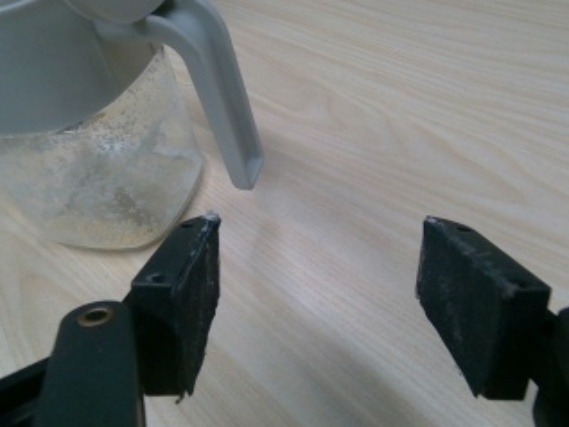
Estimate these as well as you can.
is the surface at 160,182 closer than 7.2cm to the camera No
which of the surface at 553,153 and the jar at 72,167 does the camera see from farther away That would be the surface at 553,153.
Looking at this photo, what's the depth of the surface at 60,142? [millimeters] Its depth is about 127mm.
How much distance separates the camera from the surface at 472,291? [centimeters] Estimated at 7.7cm.
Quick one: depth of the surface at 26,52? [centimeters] Estimated at 10.3cm.
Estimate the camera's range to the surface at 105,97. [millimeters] It's roughly 125mm from the lens.
